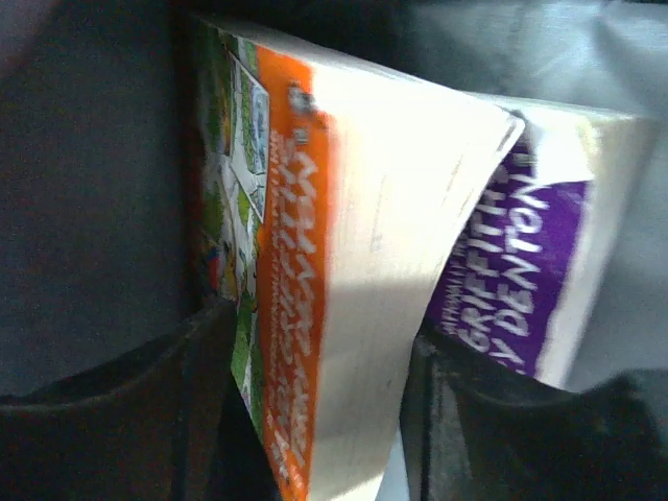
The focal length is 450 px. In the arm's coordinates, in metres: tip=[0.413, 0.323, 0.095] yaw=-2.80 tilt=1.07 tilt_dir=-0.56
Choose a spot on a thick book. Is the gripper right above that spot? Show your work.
Thick book: at (353, 153)
Going straight down, the gripper lands at: (310, 308)
Error right in the image ≈ 0.053 m
Error up in the image ≈ 0.044 m
Image right, in the arm's axes = (cos(yaw), sin(yaw)) = (cos(-2.80), sin(-2.80)) = (-0.942, -0.335)
Image up, in the arm's axes = (-sin(yaw), cos(yaw)) = (0.335, -0.942)
Move = error right × image right + error up × image up = 0.053 × (-0.942, -0.335) + 0.044 × (0.335, -0.942) = (-0.035, -0.059) m
New position = tip + move = (0.413, 0.323) + (-0.035, -0.059) = (0.378, 0.264) m
Length of the move = √((-0.035)² + (-0.059)²) = 0.069 m
Lined up (within 0.02 m)? 0.069 ≥ 0.02, so no
